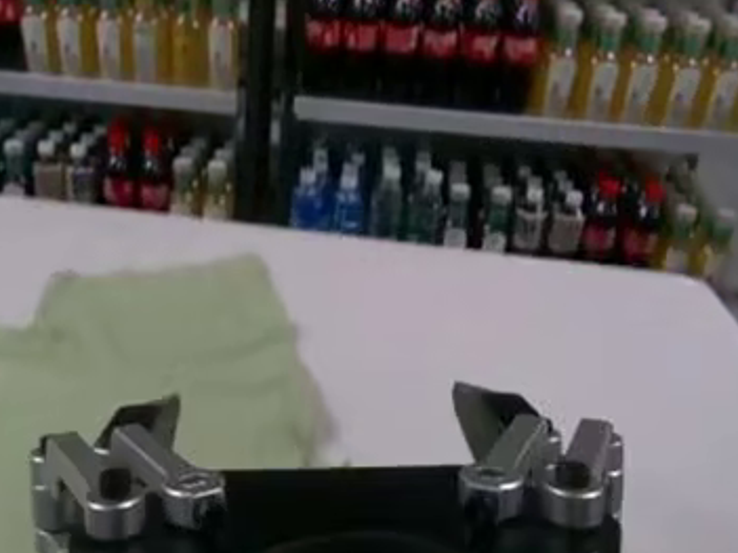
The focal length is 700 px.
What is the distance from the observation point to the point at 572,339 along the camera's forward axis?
0.53 meters

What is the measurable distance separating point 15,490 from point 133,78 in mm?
1106

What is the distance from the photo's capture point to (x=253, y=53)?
45.53 inches

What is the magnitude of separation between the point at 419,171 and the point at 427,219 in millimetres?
100

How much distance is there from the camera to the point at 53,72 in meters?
1.29

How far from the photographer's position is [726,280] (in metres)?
1.44

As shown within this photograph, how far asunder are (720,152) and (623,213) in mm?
191

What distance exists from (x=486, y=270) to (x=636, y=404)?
0.18m

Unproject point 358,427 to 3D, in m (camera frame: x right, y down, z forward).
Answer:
(-0.007, 0.090, 0.419)

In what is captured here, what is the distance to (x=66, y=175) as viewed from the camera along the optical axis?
135.7 centimetres

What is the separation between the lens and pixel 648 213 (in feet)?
4.50

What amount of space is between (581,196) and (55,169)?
1040mm

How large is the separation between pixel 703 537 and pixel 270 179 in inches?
41.49

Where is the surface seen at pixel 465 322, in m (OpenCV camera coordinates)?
(0.071, 0.034, 0.533)

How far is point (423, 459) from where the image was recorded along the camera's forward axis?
15.87 inches

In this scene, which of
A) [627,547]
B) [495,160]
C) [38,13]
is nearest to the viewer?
[627,547]

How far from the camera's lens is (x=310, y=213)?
137.3 cm

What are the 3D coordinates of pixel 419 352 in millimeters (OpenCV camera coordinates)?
(34, 52, 493)

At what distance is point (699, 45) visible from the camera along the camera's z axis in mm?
1246

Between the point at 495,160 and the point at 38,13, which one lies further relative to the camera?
the point at 495,160

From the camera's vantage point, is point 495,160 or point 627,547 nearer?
point 627,547

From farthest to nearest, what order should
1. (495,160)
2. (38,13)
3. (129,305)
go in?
(495,160) > (38,13) > (129,305)

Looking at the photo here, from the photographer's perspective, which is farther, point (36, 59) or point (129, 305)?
point (36, 59)
